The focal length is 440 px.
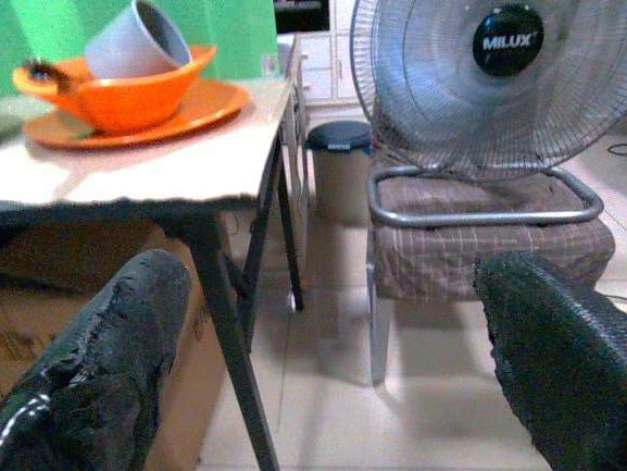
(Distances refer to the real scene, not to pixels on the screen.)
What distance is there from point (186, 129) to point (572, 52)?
22.59 inches

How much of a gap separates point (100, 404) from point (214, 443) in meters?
0.91

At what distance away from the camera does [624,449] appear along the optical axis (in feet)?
0.20

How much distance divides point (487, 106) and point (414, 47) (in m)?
0.15

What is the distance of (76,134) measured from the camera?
0.43 m

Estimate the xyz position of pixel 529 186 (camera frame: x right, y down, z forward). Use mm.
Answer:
(412, -93, 846)

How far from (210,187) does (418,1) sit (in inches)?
19.93

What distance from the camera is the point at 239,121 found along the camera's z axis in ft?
1.55

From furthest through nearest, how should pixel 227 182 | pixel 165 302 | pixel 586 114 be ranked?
1. pixel 586 114
2. pixel 227 182
3. pixel 165 302

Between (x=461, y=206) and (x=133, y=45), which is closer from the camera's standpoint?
(x=133, y=45)

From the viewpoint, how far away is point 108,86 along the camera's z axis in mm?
372

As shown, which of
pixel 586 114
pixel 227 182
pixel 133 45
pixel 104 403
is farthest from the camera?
pixel 586 114

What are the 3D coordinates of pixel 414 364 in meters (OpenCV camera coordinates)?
(0.223, 0.284, 0.974)

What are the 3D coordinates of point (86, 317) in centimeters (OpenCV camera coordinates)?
(-3.5, 1.3, 6.8)

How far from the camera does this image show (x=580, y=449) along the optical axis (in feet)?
0.22

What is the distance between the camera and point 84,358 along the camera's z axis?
0.06 meters

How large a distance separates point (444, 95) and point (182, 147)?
47.0 cm

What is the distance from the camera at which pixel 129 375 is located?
2.63 inches

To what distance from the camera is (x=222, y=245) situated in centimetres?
42.0

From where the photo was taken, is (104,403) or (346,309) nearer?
(104,403)

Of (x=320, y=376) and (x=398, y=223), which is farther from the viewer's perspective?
(x=320, y=376)

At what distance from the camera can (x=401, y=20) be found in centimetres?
67.8

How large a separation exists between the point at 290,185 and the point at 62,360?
96.9 centimetres
